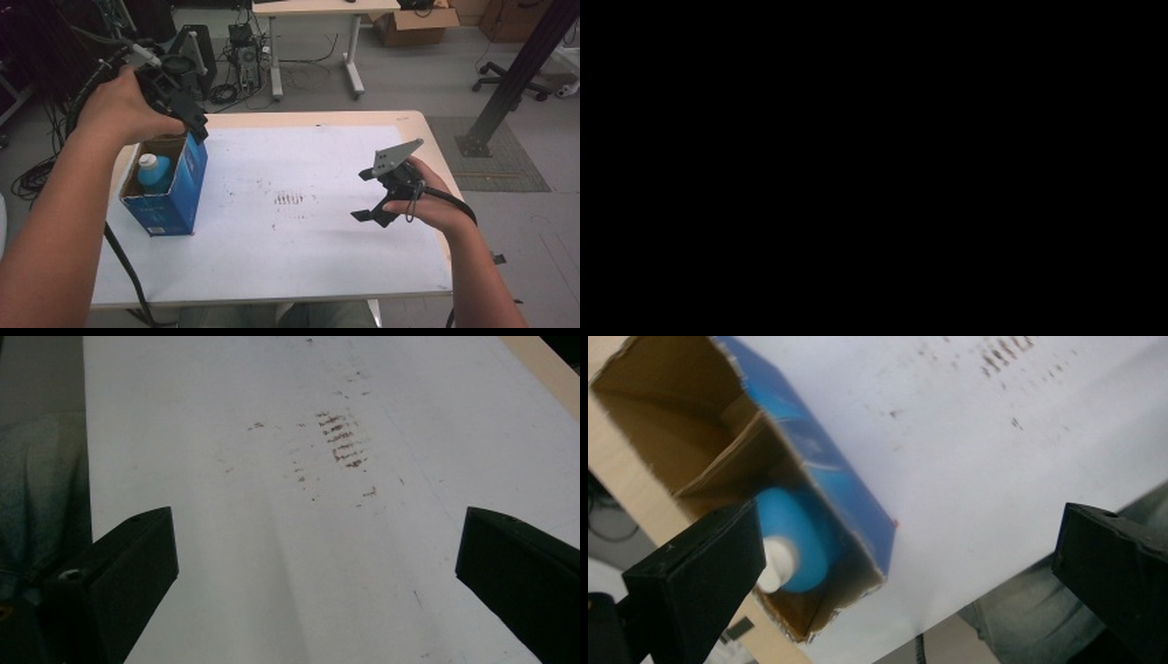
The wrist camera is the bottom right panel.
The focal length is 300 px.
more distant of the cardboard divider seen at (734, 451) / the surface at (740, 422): the surface at (740, 422)
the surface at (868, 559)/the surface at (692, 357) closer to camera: the surface at (868, 559)
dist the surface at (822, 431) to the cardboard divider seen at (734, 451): 131 mm
